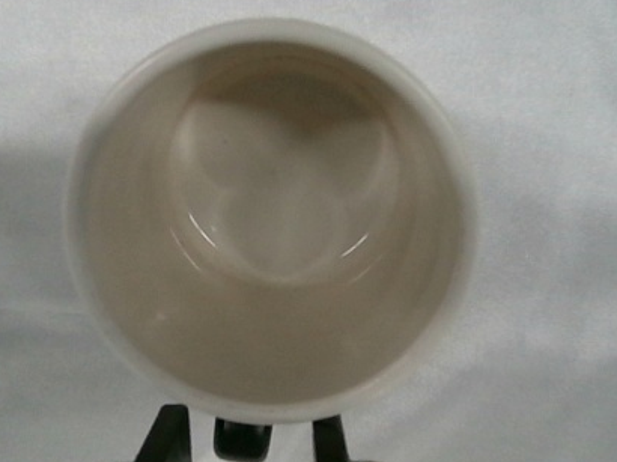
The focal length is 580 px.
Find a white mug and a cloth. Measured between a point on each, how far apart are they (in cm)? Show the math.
White mug: pixel (273, 203), depth ≈ 20.9 cm
Cloth: pixel (577, 0), depth ≈ 20.8 cm
Difference across the image ≈ 13.2 cm
Depth difference = 20.9 - 20.8 = 0.1 cm
Straight-line distance = sqrt(difference across the image^2 + depth difference^2) = sqrt(13.2^2 + 0.1^2) = 13.2 cm
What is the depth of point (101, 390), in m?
0.232
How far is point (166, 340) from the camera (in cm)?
16.4
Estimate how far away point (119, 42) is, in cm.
21.2
